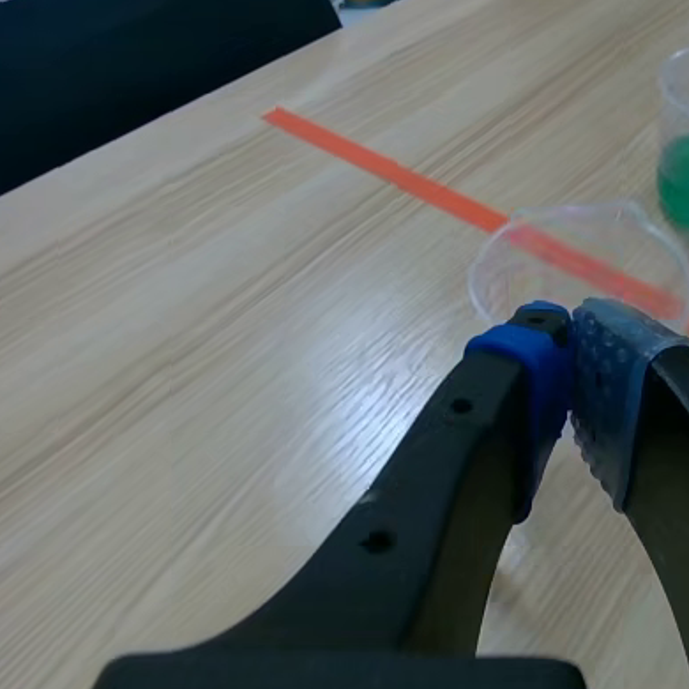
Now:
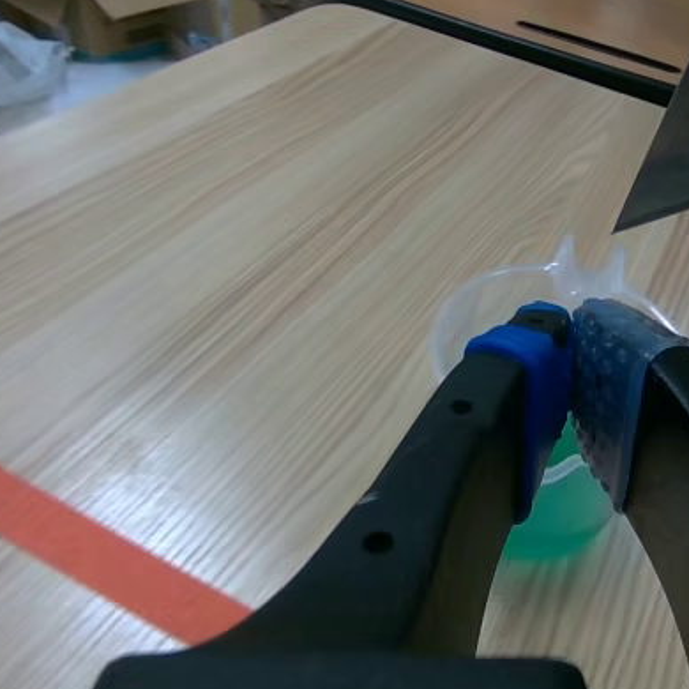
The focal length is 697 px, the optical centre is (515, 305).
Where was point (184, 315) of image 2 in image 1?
[494, 107]
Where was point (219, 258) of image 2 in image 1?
[511, 79]
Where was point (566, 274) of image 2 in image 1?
out of view
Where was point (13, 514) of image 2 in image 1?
[418, 189]
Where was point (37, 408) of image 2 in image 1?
[420, 147]
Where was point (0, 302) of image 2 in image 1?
[391, 98]
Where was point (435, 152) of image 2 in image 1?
[657, 18]
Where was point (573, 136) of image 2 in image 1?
out of view
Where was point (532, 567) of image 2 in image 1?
out of view
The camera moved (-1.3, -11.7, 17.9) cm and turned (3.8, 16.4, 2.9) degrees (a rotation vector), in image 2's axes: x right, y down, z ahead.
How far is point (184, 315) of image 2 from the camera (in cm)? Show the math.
In image 1: (494, 107)
Lens distortion: small
Corrected for the turn = (494, 107) rotated by (-3.8, -16.4, -2.9) degrees = (280, 154)
Parallax in y = 154 - 315 = -161 px
Pixels from centre = 154 - 305 = -151 px
Depth = (focal length * move down - pixels from centre * move ahead) / parallax = (697 * (-11.7) - (-151) * 17.9) / (-161) = (-8154.9 - (-2702.9)) / (-161) = -5452 / (-161) = 33.9 cm
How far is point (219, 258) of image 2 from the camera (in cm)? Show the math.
In image 1: (511, 79)
Lens distortion: small
Corrected for the turn = (511, 79) rotated by (-3.8, -16.4, -2.9) degrees = (297, 126)
Parallax in y = 126 - 258 = -132 px
Pixels from centre = 126 - 305 = -179 px
Depth = (focal length * move down - pixels from centre * move ahead) / parallax = (697 * (-11.7) - (-179) * 17.9) / (-132) = (-8154.9 - (-3204.1)) / (-132) = -4950.8 / (-132) = 37.5 cm
